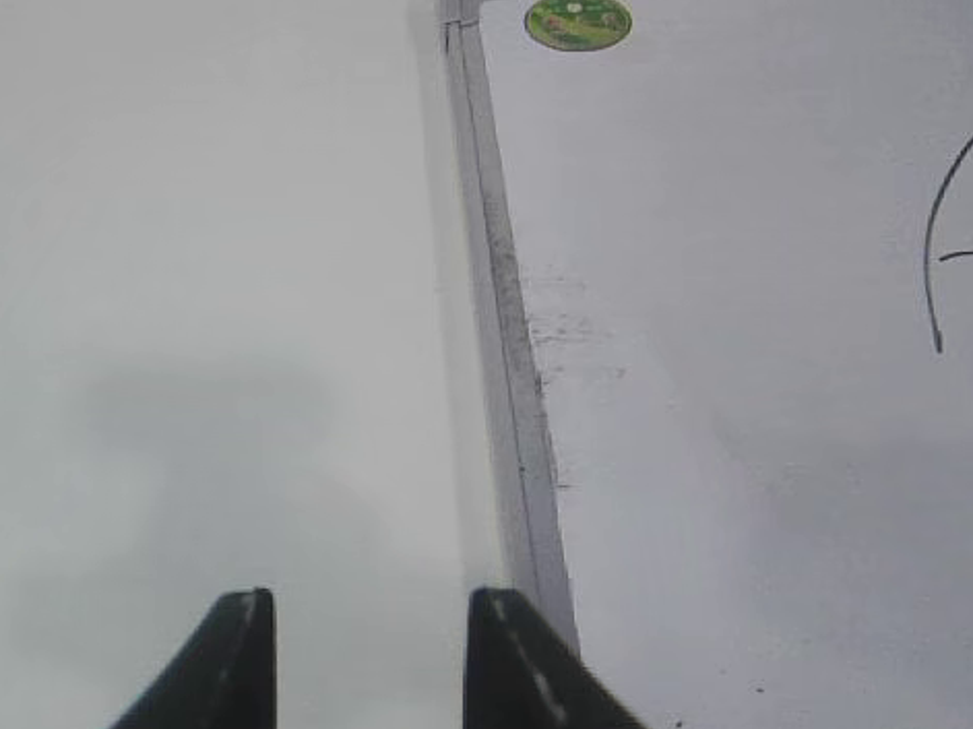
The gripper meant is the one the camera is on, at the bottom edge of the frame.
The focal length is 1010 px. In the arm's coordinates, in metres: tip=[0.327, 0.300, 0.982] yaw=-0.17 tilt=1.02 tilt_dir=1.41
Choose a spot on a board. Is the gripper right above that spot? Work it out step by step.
Board: at (765, 347)
Going straight down, the gripper lands: below the image
Gap right in the image ≈ 0.155 m
Gap up in the image ≈ 0.210 m
Image right, in the arm's axes = (cos(yaw), sin(yaw)) = (cos(-0.17), sin(-0.17)) = (0.986, -0.169)
Image up, in the arm's axes = (-sin(yaw), cos(yaw)) = (0.169, 0.986)
Move = gap right · image right + gap up · image up = 0.155 · (0.986, -0.169) + 0.210 · (0.169, 0.986) = (0.188, 0.181) m
Goal = tip + move = (0.327, 0.300) + (0.188, 0.181) = (0.515, 0.481) m
Length of the move = √(0.188² + 0.181²) = 0.261 m
Lined up (within 0.02 m)? 0.261 ≥ 0.02, so no
